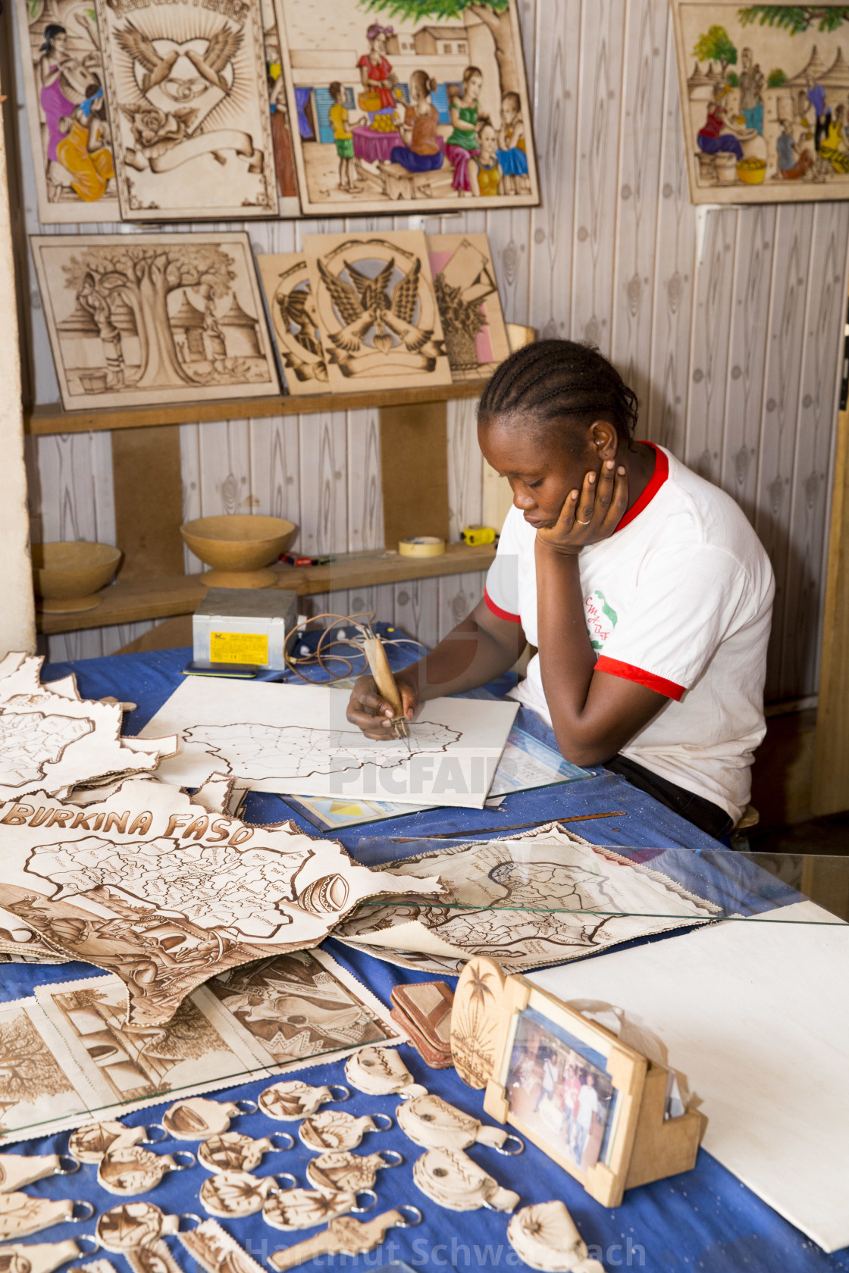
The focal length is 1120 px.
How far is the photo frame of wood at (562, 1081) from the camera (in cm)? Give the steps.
Endpoints: (458, 980), (693, 1166)
Physical span ≈ 24.5 cm
Span in the image = √((693 − 458)² + (1166 − 980)²) = 300 px
Depth = focal length × physical span ÷ span in the image = 1120 × 24.5 ÷ 300 = 91.5 cm
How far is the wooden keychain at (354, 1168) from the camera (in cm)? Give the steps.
Endpoints: (307, 1165), (400, 1163)
Physical span ≈ 7.5 cm
Span in the image = √((400 − 307)² + (1165 − 1163)²) = 93 px
Depth = focal length × physical span ÷ span in the image = 1120 × 7.5 ÷ 93 = 90.3 cm
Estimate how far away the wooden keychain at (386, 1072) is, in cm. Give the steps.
Endpoints: (346, 1079), (426, 1089)
Physical span ≈ 7.3 cm
Span in the image = √((426 − 346)² + (1089 − 1079)²) = 81 px
Depth = focal length × physical span ÷ span in the image = 1120 × 7.3 ÷ 81 = 100.9 cm
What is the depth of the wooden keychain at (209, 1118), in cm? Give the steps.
Endpoints: (166, 1111), (254, 1111)
Physical span ≈ 7.6 cm
Span in the image = 254 − 166 = 88 px
Depth = focal length × physical span ÷ span in the image = 1120 × 7.6 ÷ 88 = 96.7 cm
